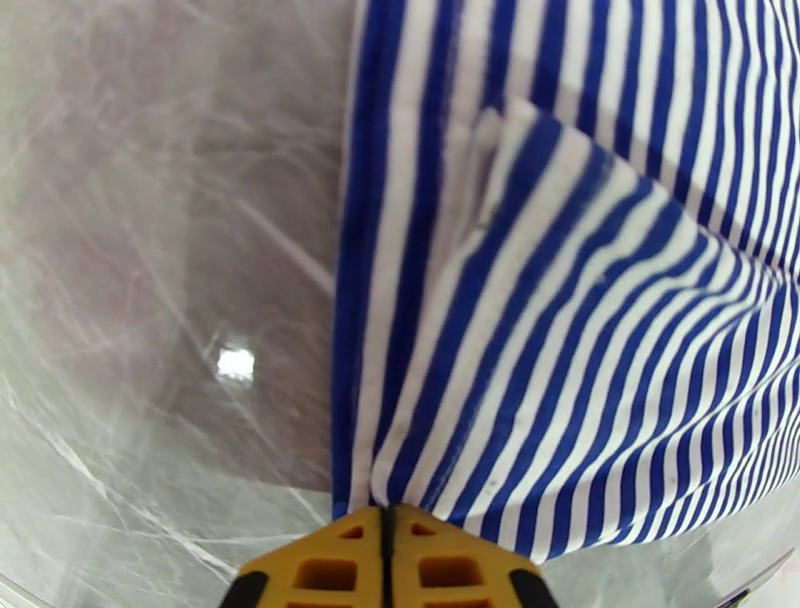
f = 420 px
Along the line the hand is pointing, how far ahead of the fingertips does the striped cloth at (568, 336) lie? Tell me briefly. It's 13 millimetres.
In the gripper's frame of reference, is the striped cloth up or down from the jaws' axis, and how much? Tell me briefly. A correction of 42 millimetres up.
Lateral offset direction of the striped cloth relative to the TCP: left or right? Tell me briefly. It's right for the striped cloth.
